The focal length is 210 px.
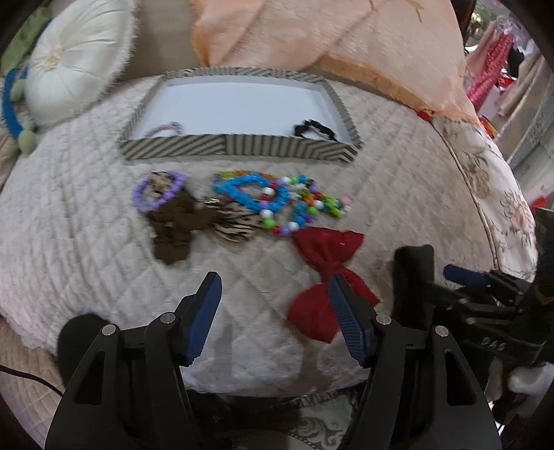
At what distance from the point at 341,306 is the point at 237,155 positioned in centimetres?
22.4

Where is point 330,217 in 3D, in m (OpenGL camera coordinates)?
(0.062, 0.011, -0.232)

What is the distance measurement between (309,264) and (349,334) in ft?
0.400

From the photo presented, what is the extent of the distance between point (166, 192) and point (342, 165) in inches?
8.89

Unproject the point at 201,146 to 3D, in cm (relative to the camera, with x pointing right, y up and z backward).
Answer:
(-8.8, 9.8, -23.7)

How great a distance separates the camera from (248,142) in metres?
0.240

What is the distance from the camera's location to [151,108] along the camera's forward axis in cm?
28.0

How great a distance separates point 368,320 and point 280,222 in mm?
155

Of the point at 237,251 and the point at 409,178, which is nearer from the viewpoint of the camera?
the point at 237,251

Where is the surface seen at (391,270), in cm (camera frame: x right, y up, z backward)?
(13.1, -4.8, -21.1)

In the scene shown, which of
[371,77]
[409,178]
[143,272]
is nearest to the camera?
[143,272]

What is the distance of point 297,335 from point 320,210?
0.134 metres

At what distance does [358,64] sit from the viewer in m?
0.376

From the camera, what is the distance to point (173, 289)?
17.4 cm

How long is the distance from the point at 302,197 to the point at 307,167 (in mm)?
61

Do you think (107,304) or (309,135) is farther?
(309,135)

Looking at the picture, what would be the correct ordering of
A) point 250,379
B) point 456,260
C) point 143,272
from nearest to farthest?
point 250,379, point 143,272, point 456,260

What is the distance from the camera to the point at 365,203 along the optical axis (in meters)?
0.252

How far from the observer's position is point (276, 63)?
388mm

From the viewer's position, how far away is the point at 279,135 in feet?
0.766

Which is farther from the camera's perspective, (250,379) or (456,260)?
(456,260)

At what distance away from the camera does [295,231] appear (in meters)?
0.205

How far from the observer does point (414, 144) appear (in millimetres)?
357
